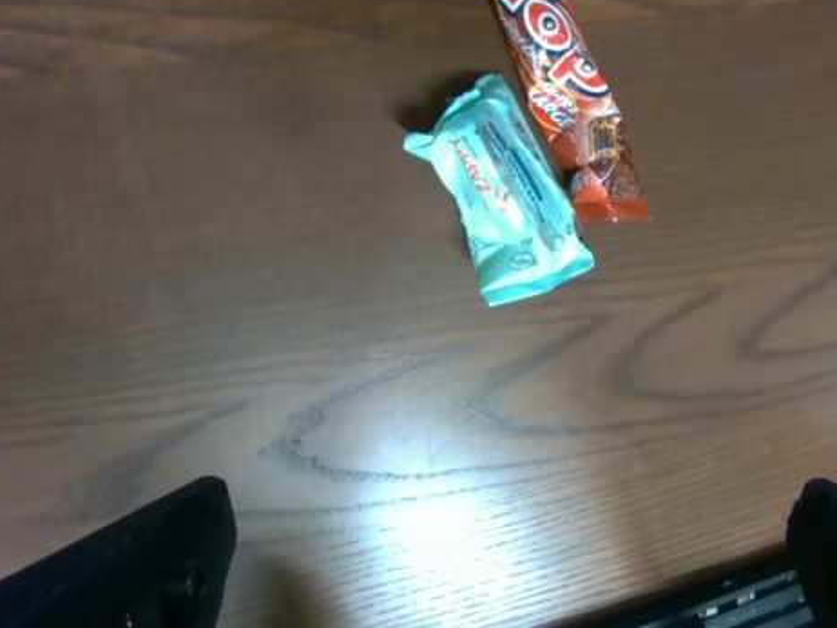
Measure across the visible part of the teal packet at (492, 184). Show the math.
Real size ~ 11.1 cm
Opposite edges: (451, 105), (547, 290)
Size in the image = sqrt((547 - 451)**2 + (290 - 105)**2) = 208 px
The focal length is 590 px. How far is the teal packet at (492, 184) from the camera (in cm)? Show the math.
Distance from the camera = focal length * real size / size in the image = 590 * 11.1 / 208 = 31.5 cm
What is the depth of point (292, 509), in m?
0.341
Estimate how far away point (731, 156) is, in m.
0.390
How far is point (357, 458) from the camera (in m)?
0.347
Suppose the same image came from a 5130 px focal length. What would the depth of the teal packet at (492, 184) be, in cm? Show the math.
Distance from the camera = focal length * real size / size in the image = 5130 * 11.1 / 208 = 273.8 cm
